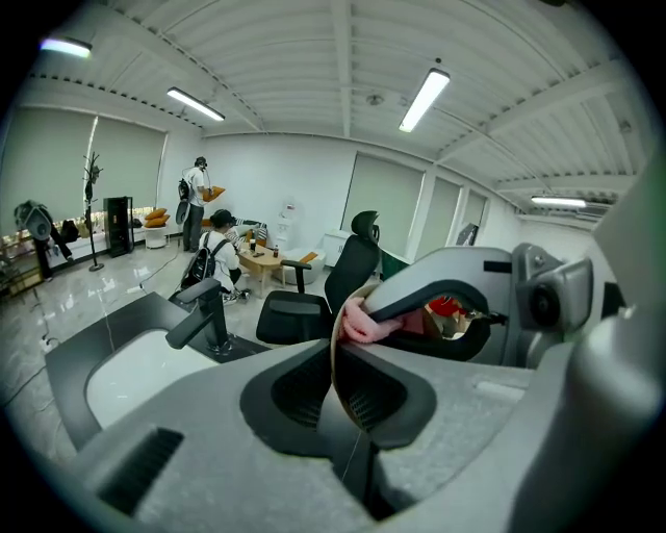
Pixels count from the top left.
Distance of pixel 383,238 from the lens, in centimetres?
335.6 centimetres
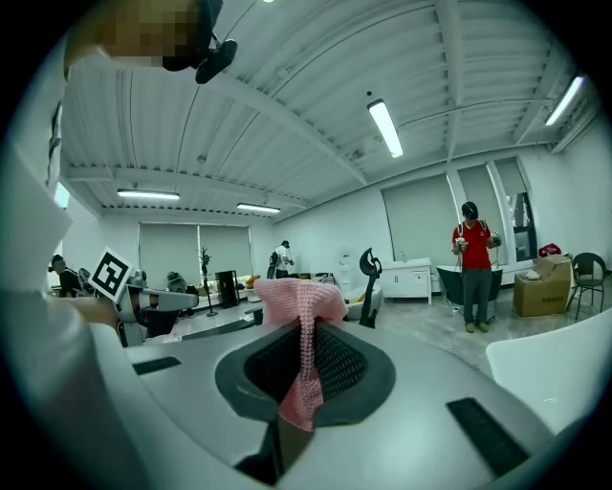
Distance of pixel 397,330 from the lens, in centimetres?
165.0 centimetres
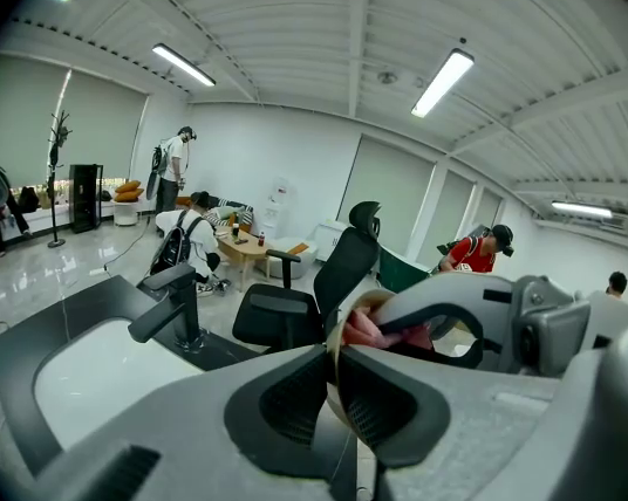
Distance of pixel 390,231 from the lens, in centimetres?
325.1 centimetres
